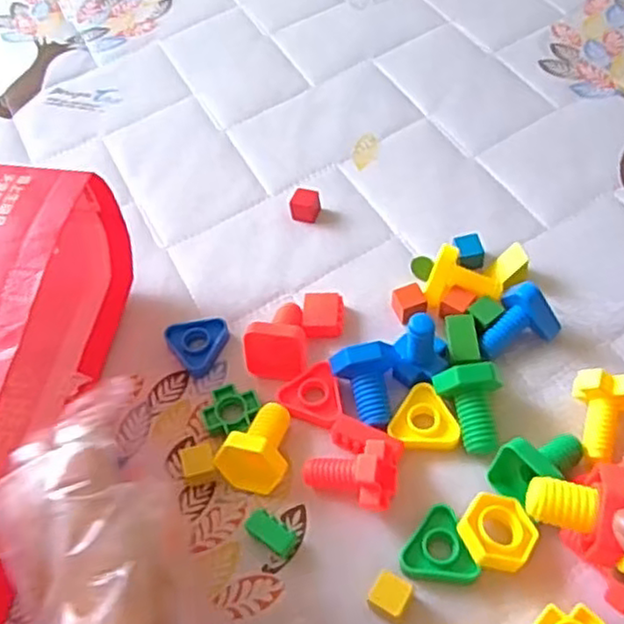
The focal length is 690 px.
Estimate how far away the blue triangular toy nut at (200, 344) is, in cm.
52.7
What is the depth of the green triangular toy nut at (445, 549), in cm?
42.2
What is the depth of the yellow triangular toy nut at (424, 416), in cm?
47.8
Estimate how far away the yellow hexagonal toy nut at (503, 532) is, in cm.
42.2
